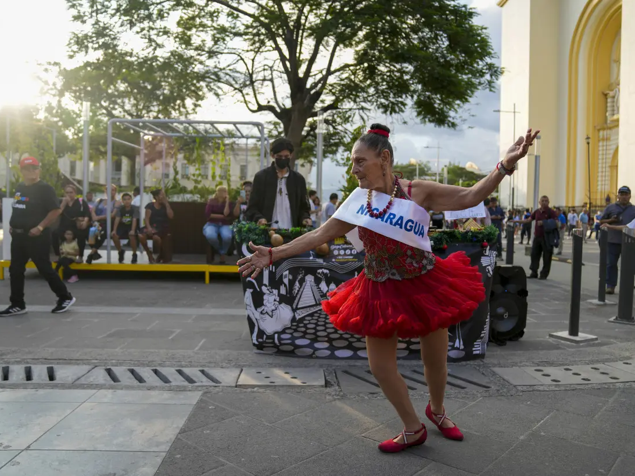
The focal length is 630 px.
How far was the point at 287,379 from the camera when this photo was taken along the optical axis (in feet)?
15.7

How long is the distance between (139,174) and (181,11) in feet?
24.6

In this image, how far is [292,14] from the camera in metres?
18.3

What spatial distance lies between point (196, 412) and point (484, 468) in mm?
1810

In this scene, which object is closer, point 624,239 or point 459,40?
point 624,239

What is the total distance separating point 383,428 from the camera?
3718mm

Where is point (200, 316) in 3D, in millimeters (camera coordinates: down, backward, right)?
(951, -7662, -1419)

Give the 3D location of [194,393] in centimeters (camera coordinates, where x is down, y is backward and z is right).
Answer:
(108, -438, -86)

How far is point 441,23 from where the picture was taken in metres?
17.8

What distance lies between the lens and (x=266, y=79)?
2077 cm

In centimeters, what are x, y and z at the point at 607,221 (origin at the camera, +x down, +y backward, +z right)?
(-27, -1021, 476)

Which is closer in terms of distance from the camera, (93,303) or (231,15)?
(93,303)

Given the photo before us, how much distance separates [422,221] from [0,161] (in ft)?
269

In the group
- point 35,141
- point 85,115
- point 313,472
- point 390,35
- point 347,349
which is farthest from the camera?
point 35,141

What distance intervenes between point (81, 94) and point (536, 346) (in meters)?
19.0

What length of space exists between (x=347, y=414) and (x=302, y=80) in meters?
17.0

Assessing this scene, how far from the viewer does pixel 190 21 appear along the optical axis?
1909cm

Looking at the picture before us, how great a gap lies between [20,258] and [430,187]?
561 centimetres

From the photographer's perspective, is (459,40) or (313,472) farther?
(459,40)

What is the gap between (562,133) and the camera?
167 ft

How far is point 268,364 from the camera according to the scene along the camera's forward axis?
5.28 metres

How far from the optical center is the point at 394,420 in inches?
152

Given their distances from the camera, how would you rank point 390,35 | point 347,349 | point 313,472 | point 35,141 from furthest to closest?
point 35,141
point 390,35
point 347,349
point 313,472
